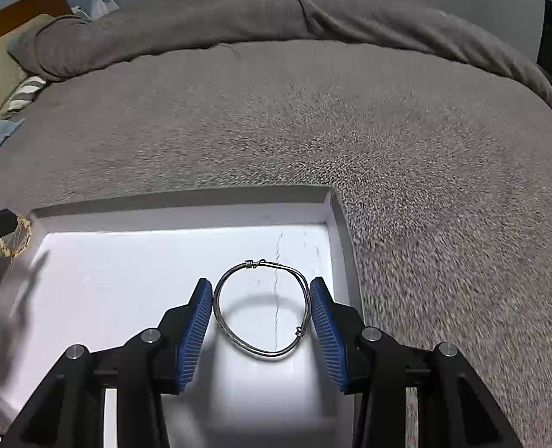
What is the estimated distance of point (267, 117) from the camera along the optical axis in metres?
0.276

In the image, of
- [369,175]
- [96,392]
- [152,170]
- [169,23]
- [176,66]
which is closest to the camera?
[96,392]

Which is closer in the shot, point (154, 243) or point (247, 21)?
point (154, 243)

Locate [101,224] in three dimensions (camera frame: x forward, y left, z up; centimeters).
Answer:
(19.0, 14.8, 0.0)

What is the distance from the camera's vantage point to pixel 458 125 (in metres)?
0.252

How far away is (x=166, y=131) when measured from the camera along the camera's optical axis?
28.2 centimetres

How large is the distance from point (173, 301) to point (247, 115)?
218 mm

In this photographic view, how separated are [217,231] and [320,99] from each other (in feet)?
0.709

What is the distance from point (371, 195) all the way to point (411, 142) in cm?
9.5

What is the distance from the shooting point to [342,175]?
21.0 centimetres

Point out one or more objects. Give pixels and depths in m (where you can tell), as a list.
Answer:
- shallow white tray [185,208]: 0.176 m
- thin silver wire bangle [262,309]
- gold bracelet [16,236]
- grey bedspread [391,133]: 0.244 m

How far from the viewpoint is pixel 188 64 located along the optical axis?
0.432 m

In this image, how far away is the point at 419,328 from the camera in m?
0.127

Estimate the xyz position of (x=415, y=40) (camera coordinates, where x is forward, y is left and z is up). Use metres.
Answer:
(0.415, -0.317, 0.400)

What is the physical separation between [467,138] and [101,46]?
35.47 inches

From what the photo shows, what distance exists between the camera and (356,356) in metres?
0.069

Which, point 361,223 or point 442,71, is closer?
point 361,223

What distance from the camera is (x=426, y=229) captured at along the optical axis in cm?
16.9
